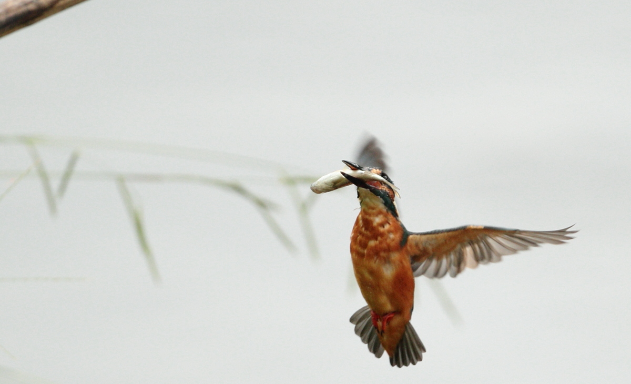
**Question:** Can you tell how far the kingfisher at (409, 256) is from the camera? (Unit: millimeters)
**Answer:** 794

